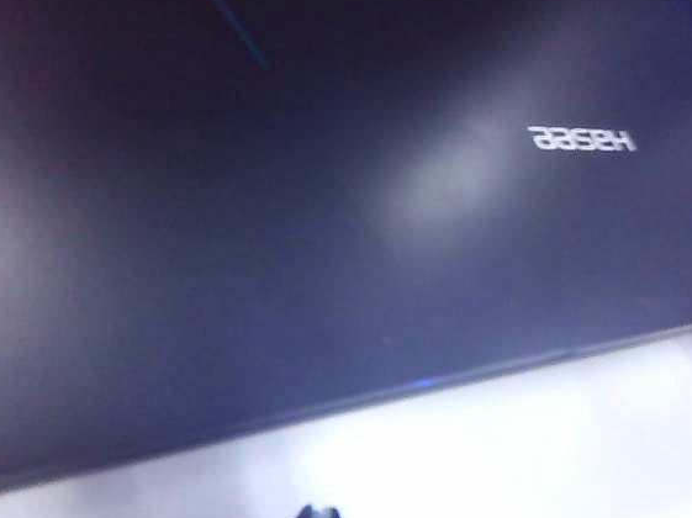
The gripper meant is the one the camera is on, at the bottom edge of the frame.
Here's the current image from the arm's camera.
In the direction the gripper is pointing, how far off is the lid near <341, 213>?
about 0.075 m
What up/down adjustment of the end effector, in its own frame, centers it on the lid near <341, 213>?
up 0.024 m
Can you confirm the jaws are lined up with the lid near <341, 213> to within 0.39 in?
no
